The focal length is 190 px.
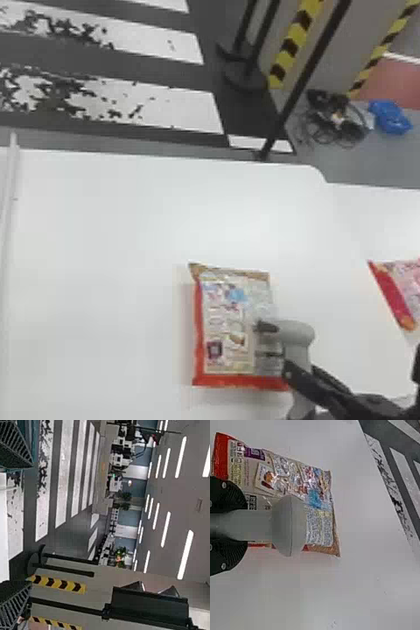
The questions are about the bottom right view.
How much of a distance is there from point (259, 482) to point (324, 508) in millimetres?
125

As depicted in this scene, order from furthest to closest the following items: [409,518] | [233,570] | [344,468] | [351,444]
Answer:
1. [409,518]
2. [351,444]
3. [344,468]
4. [233,570]

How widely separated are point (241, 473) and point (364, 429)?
3.074 metres

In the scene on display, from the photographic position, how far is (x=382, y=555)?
0.473 m

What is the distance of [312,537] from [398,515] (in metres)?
2.435

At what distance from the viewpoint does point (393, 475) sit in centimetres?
287.3

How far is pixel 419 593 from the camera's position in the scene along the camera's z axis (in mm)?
513

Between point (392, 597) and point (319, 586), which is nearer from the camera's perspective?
point (319, 586)

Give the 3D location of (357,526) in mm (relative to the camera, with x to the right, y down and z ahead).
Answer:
(99, 3, 452)

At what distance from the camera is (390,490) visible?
8.544 ft

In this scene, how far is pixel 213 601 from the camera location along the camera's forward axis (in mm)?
212

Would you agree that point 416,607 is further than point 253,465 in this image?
Yes

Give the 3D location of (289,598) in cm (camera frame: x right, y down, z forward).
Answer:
(-3.8, 10.6, 27.4)

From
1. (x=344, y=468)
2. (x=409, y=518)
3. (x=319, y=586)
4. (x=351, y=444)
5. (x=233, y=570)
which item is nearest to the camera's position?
(x=233, y=570)

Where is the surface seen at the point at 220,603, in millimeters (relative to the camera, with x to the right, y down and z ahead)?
(-111, 91, 216)

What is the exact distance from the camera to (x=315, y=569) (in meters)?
0.325

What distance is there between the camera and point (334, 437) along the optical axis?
550mm

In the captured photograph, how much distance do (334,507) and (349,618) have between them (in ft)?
0.737

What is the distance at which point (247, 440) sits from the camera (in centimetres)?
33.9

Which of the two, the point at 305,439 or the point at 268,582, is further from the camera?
the point at 305,439

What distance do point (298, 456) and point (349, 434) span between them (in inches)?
11.29

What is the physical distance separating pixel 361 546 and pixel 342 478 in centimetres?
18.3

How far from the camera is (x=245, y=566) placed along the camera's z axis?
25.1 cm
